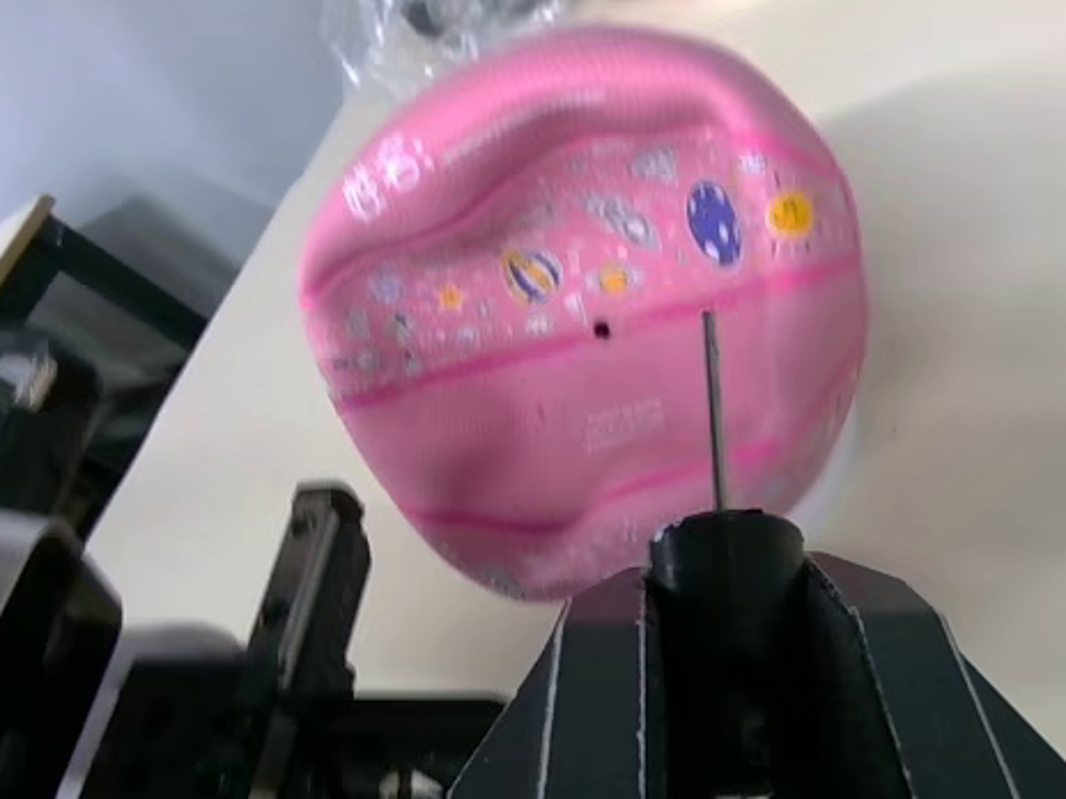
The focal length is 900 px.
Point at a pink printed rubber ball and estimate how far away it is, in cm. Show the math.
Pixel: (593, 288)
Endpoints: (331, 398), (853, 200)
Apparent span = sqrt((853 - 331)^2 + (398 - 200)^2) = 558 px
Physical span: about 16.2 cm
Depth = focal length * physical span / apparent span = 900 * 16.2 / 558 = 26.1 cm
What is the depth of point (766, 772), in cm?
8.5
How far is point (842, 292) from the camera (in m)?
0.228
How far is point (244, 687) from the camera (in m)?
0.154
